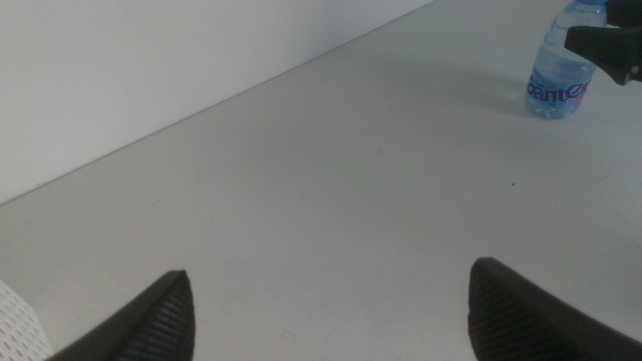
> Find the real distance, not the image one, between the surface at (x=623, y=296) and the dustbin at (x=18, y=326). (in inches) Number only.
21.6
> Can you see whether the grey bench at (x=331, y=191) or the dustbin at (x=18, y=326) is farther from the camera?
grey bench
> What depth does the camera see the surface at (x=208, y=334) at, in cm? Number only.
44.0
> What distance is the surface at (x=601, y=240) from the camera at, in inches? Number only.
18.0
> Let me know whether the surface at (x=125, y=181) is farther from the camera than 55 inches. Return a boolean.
False
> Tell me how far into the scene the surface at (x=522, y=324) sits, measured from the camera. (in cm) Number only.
9.2
